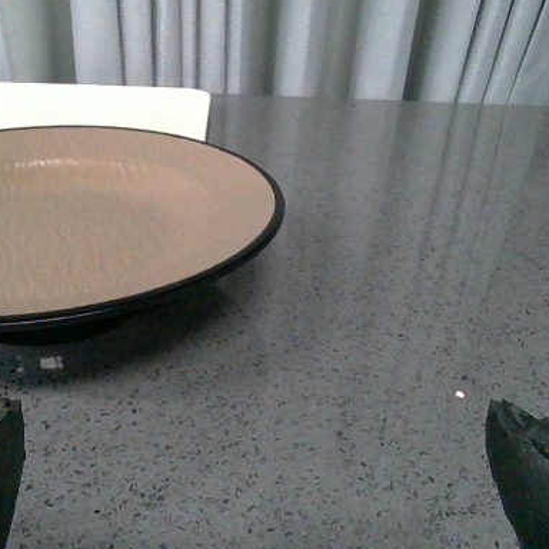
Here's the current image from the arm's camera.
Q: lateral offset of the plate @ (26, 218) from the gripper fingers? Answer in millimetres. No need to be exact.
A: 101mm to the left
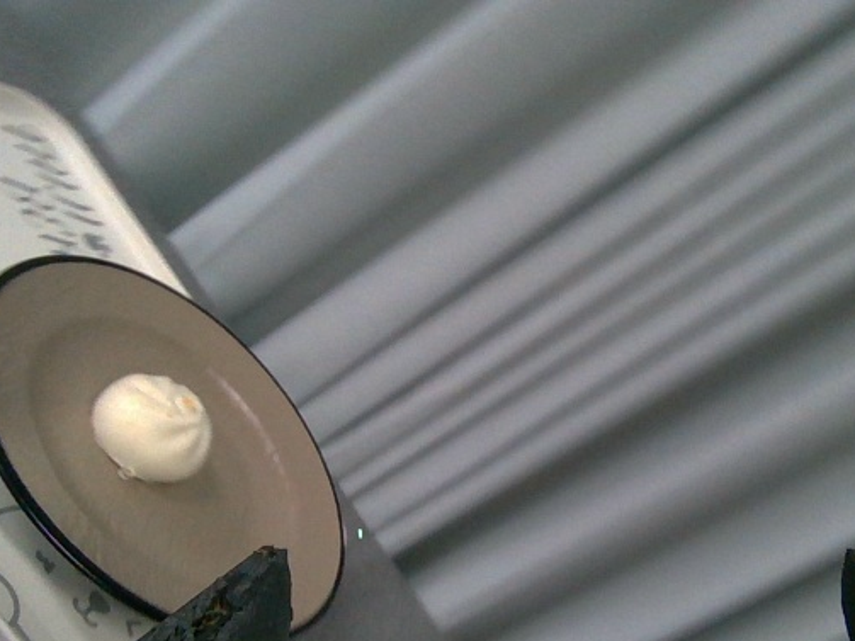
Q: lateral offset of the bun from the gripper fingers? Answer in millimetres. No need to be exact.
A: 173mm to the left
